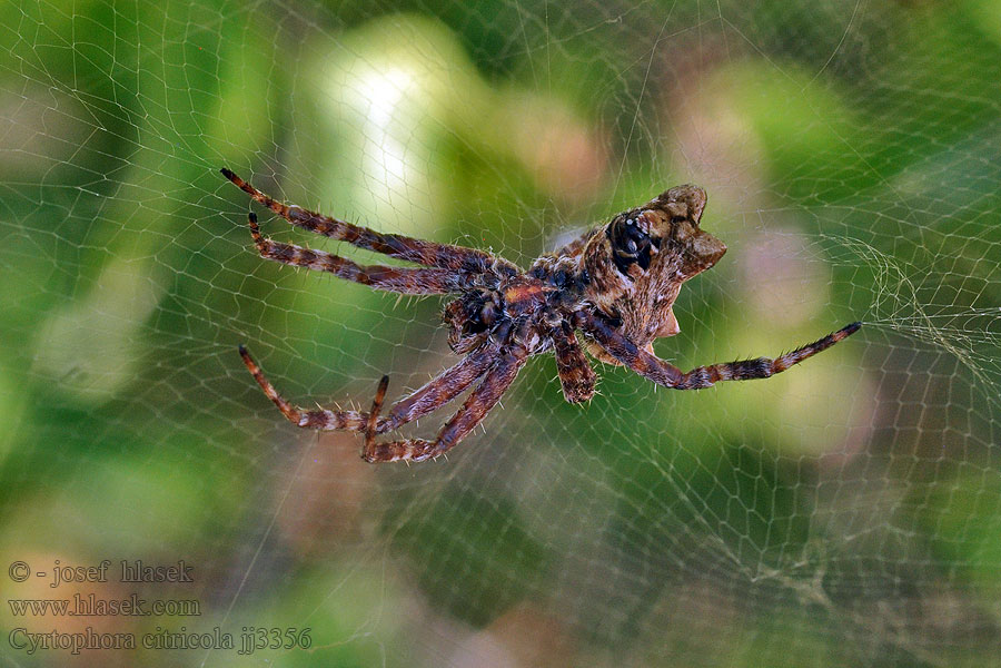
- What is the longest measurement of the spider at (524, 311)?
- Roughly 0.03 metres.
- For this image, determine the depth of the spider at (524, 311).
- Roughly 0.04 metres.
